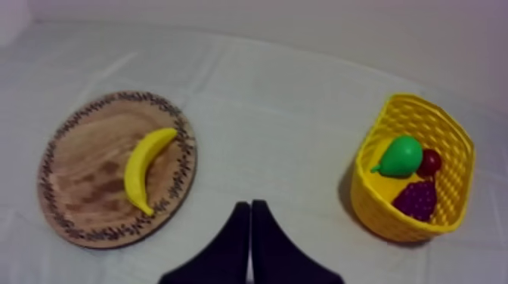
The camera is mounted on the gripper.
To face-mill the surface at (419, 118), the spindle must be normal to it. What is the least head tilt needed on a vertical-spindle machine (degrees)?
approx. 83°
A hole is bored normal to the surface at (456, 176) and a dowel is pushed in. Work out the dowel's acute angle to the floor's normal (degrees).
approx. 77°
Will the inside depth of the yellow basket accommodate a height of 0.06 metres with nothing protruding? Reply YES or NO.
YES
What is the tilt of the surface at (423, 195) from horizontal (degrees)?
approx. 5°
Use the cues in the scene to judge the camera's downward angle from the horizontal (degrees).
approx. 56°
